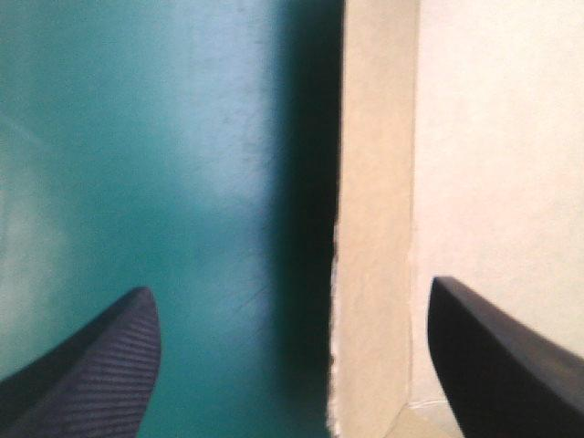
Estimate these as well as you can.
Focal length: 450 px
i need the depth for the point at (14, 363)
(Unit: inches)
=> ~8.6 inches.
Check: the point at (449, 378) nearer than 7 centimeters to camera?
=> No.
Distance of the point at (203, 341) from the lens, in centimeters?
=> ~24.0 centimeters.
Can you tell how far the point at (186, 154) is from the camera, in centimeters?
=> ~23.3 centimeters.
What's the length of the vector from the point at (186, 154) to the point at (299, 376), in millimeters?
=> ~138 millimeters.
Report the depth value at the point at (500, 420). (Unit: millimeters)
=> ~84 millimeters.
